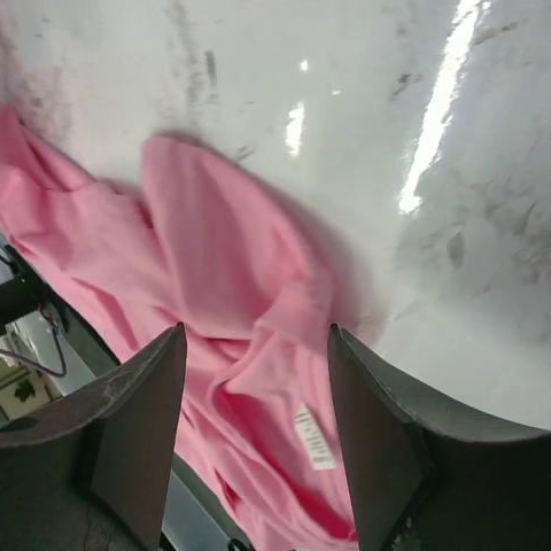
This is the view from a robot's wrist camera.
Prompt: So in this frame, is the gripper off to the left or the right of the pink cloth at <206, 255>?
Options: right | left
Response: right

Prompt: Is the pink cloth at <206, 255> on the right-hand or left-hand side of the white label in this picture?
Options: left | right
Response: left

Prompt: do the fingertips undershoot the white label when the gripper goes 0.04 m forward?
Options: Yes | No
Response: No

